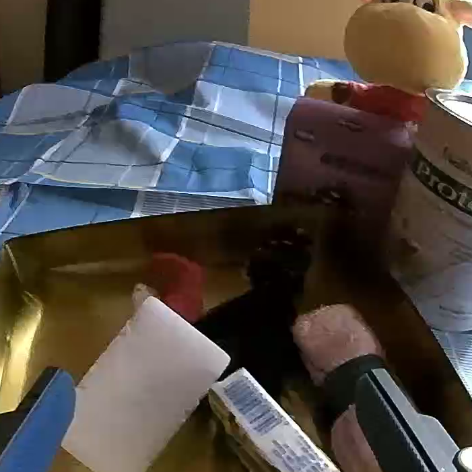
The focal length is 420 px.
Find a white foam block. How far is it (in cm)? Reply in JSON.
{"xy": [143, 400], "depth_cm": 20.3}
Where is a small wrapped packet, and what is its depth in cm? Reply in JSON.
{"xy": [274, 433], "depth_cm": 17.6}
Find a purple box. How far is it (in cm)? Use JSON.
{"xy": [343, 154], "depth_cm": 31.6}
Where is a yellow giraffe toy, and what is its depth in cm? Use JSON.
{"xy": [409, 36], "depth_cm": 25.9}
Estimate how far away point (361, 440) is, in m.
0.192
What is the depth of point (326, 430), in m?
0.229
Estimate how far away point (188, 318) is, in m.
0.264
